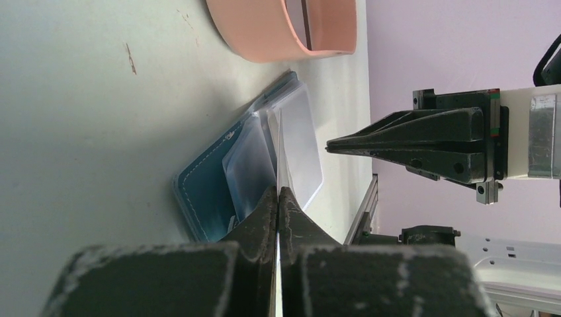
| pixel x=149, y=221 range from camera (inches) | 4.4 |
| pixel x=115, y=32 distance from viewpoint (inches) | 3.9 |
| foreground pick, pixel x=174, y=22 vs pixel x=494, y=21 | pixel x=174, y=22 |
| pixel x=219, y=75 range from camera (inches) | 6.0 |
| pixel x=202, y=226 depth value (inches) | 5.2 |
